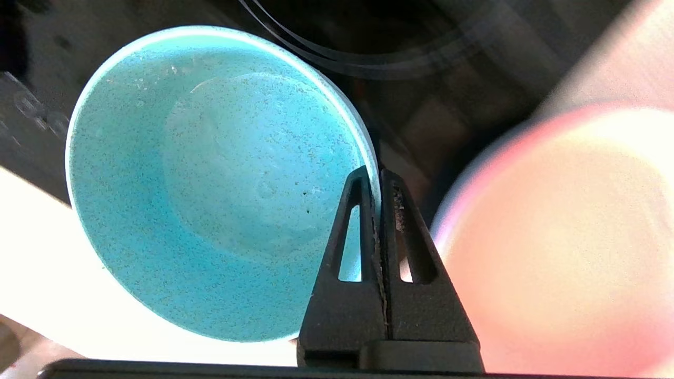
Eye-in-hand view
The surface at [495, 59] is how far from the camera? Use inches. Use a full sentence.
In camera coordinates, the surface at [495, 59] has a depth of 8.1 inches.

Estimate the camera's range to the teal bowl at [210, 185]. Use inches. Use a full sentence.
The distance between the lens and the teal bowl at [210, 185] is 7.8 inches.

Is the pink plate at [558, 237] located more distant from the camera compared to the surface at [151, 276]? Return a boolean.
True

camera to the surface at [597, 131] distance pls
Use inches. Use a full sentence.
The camera sees the surface at [597, 131] at a depth of 8.2 inches.

